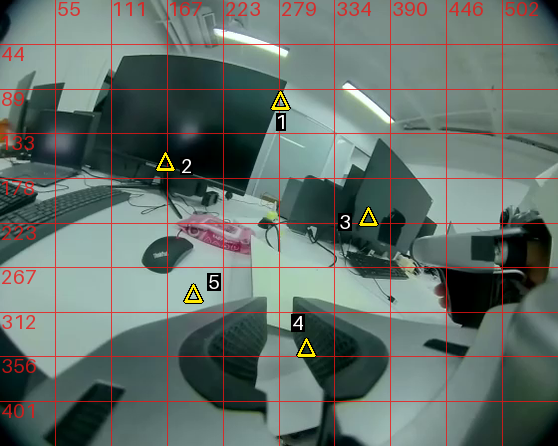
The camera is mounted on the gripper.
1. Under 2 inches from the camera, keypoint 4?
No
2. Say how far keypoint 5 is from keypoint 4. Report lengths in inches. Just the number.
6.9
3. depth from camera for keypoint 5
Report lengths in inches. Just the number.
7.4
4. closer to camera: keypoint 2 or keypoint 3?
keypoint 2
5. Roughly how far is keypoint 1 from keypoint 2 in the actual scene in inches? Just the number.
127.1
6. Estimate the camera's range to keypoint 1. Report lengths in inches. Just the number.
101.9
